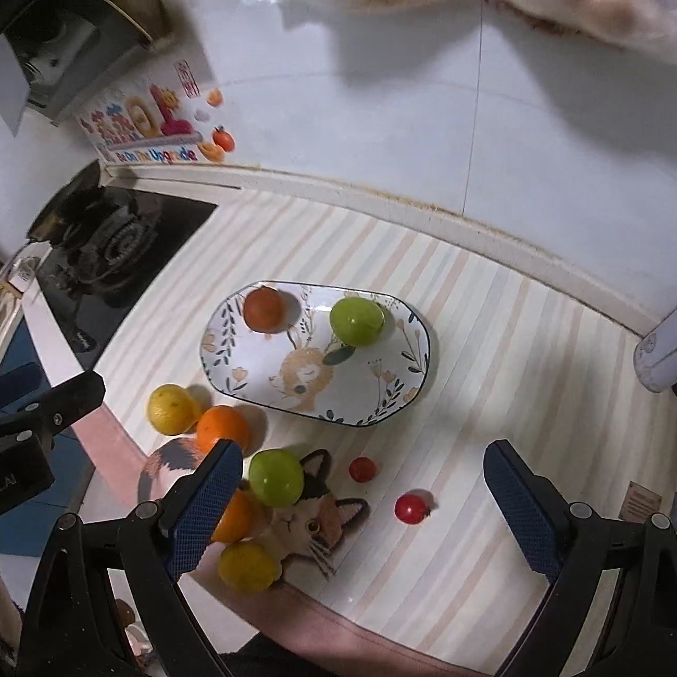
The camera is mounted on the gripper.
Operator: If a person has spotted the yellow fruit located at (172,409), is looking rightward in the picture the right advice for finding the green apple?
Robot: Yes.
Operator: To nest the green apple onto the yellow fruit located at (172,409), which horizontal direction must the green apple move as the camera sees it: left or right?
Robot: Left.
